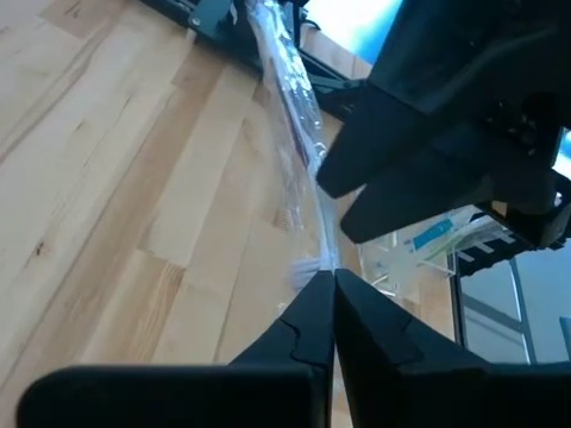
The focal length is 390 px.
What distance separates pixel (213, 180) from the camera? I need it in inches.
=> Approximately 15.2 inches.
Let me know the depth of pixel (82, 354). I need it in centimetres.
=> Approximately 26.2 centimetres.
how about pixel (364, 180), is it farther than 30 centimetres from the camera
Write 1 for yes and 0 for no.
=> 0
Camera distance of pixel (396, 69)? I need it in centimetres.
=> Approximately 12.2 centimetres.
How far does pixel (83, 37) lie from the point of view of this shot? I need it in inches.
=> Approximately 15.5 inches.
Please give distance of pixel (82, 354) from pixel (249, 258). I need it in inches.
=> Approximately 6.0 inches.
